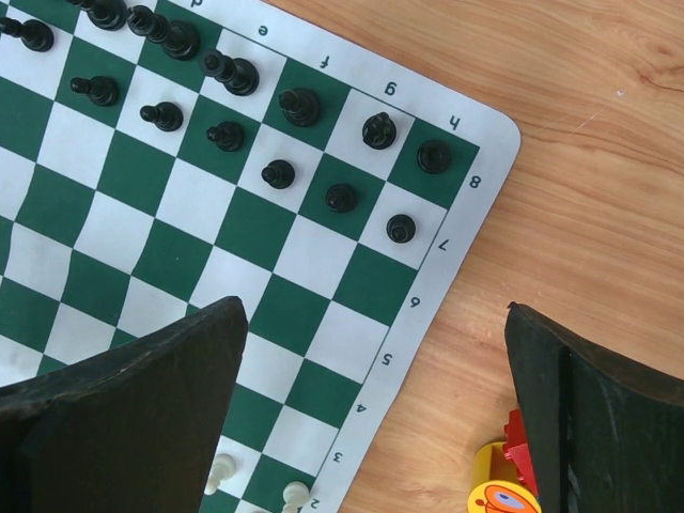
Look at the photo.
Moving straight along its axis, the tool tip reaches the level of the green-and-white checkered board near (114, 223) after 3.9 in.
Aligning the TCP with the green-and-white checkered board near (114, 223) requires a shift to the left.
